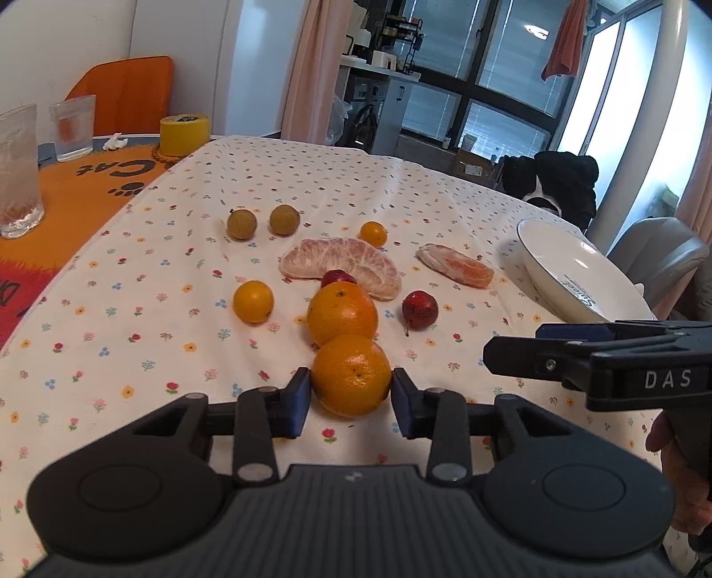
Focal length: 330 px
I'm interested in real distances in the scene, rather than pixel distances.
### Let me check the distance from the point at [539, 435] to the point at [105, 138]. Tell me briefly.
I get 69.5 centimeters.

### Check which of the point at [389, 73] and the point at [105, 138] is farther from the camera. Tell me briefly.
The point at [389, 73] is the more distant one.

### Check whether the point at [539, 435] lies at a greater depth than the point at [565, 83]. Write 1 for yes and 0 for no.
0

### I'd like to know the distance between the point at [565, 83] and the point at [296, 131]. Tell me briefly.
Looks like 229.7 centimeters.

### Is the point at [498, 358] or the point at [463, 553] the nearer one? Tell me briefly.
That would be the point at [463, 553].

